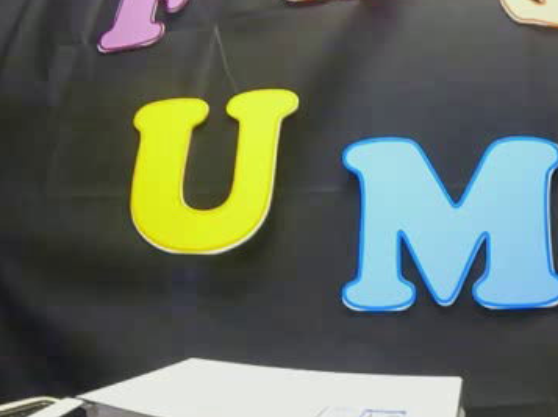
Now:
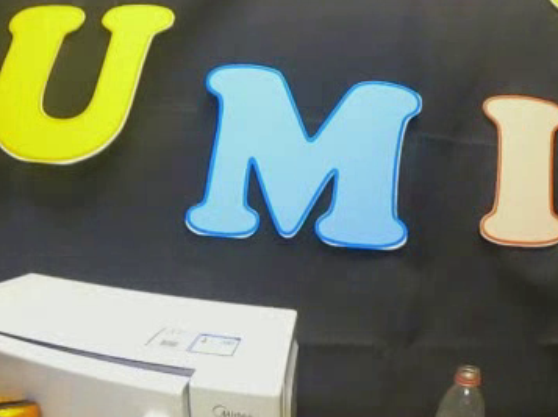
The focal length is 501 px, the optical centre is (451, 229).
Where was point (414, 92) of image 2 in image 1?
[553, 143]
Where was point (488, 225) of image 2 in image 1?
out of view
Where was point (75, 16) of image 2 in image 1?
[199, 108]
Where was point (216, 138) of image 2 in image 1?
[362, 214]
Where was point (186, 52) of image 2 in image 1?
[317, 132]
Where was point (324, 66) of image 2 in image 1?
[457, 129]
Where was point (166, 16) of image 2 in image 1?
[290, 98]
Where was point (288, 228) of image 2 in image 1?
[445, 296]
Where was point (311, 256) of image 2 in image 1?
[472, 321]
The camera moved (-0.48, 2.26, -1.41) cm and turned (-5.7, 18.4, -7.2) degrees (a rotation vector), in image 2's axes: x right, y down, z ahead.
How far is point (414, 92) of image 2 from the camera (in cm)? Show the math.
Match in image 1: (553, 143)
Lens distortion: too large to triangulate
Depth by eye ≈ 80.7 cm
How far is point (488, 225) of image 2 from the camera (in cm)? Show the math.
Match in image 1: out of view, so can't triangulate
Depth by eye ≈ 83.4 cm
